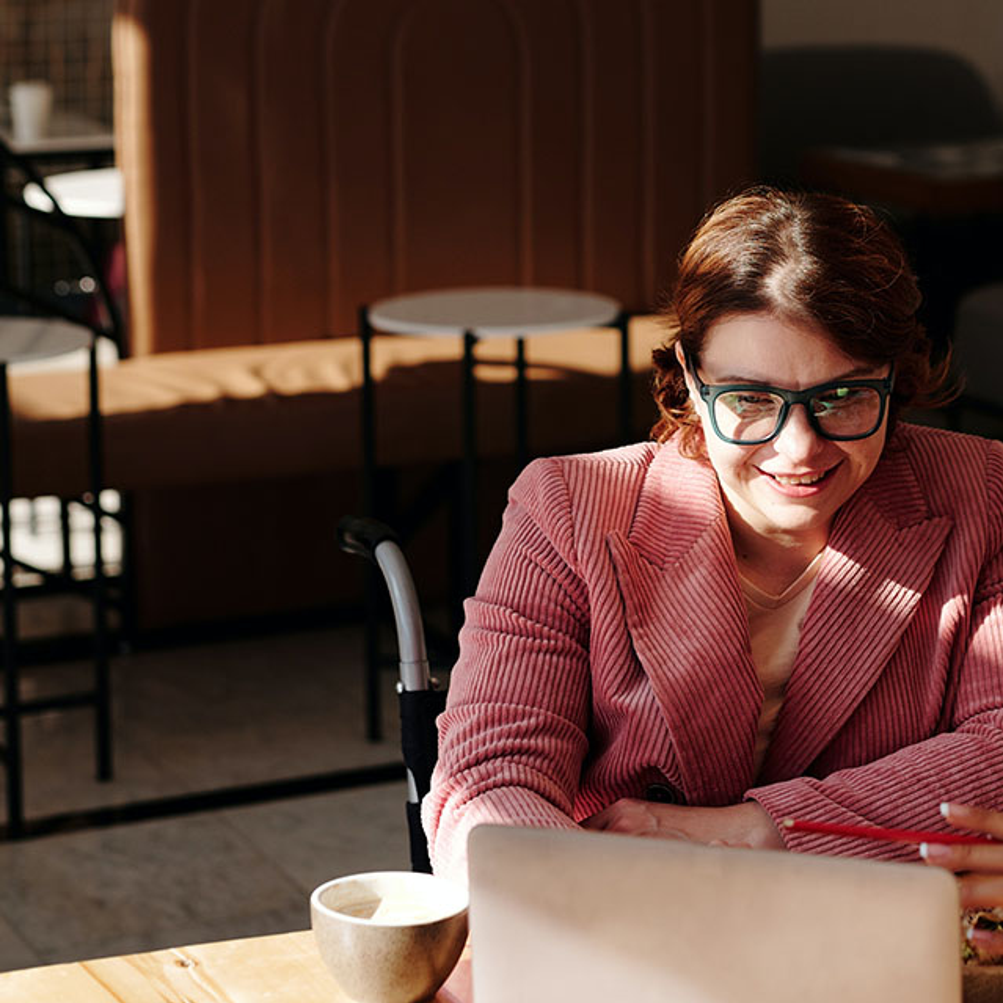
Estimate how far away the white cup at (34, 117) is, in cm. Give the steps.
Opposite edges: (30, 80), (30, 146)
Real size ≈ 11.3 cm
Size in the image = 146 − 80 = 66 px
Focal length ≈ 3560 px
Distance = focal length × real size / size in the image = 3560 × 11.3 / 66 = 609.5 cm
